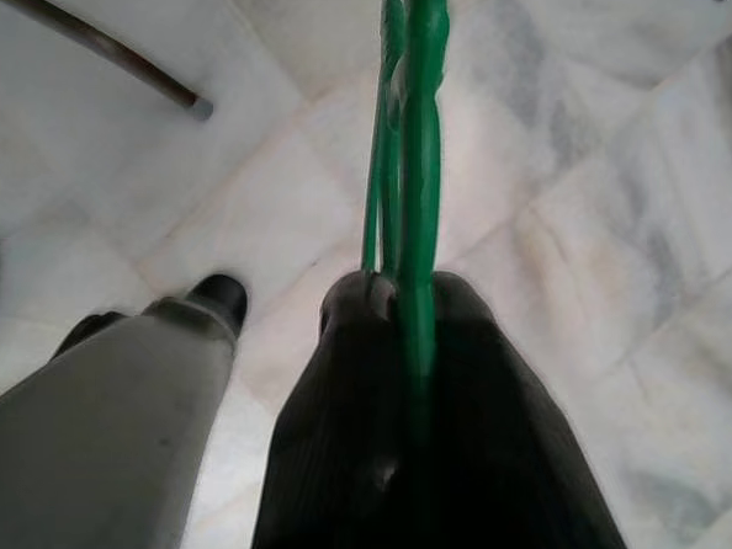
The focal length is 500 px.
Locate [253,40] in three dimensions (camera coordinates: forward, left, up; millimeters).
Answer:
(598, 137, 284)

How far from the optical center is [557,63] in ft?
2.298

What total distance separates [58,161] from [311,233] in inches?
11.75

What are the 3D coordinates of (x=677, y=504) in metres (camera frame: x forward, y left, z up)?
(0.820, -0.519, -0.384)

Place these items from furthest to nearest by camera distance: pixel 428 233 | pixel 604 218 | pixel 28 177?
pixel 604 218
pixel 28 177
pixel 428 233

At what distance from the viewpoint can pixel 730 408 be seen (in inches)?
32.66

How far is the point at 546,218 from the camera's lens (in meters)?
0.708

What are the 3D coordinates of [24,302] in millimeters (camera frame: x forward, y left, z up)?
(571, 393, -32)

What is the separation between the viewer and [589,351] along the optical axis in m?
0.745

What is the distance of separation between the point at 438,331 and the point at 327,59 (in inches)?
24.38

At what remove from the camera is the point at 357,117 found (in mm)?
633

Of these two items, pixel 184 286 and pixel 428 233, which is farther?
pixel 184 286

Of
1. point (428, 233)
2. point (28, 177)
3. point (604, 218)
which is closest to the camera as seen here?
point (428, 233)

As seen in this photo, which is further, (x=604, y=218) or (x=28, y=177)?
(x=604, y=218)

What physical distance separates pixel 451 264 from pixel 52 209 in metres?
0.494

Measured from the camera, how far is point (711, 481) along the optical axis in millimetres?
833

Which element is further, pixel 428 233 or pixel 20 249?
pixel 20 249

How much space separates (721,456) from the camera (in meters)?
0.833

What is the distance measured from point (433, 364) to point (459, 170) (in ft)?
2.087

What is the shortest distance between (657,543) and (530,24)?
84.8 centimetres

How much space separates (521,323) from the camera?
0.712 meters

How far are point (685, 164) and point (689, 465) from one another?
0.498m

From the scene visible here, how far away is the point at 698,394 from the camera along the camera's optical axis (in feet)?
2.662
